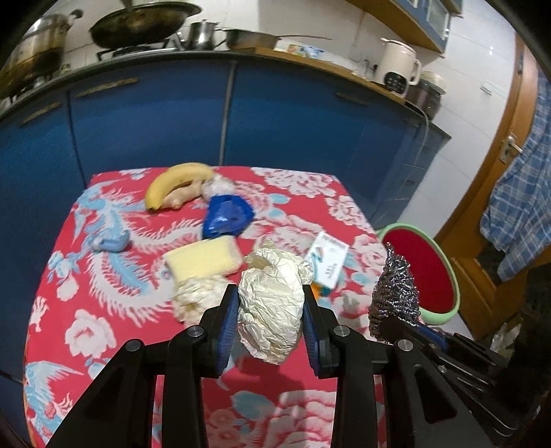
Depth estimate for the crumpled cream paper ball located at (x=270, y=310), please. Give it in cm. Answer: 10.0 cm
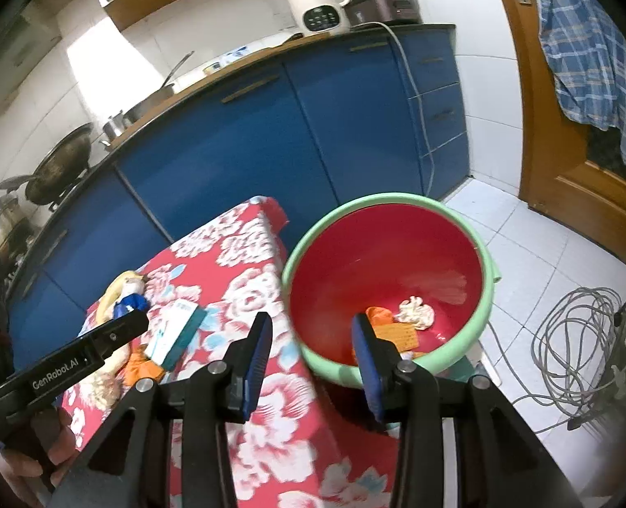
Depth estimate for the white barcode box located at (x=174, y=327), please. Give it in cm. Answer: 26.0 cm
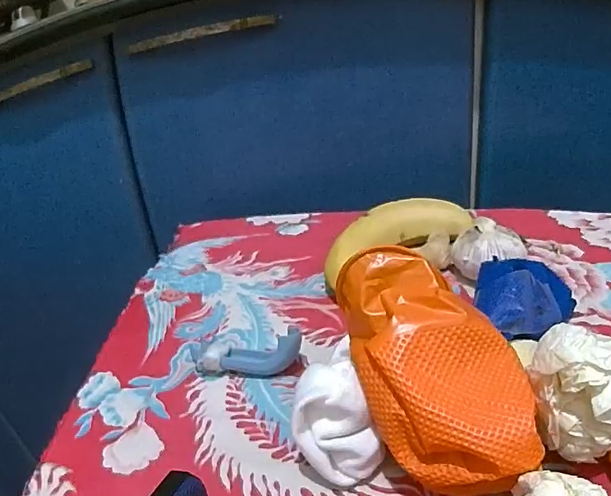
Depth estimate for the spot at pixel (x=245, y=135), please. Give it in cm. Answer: 53.5 cm
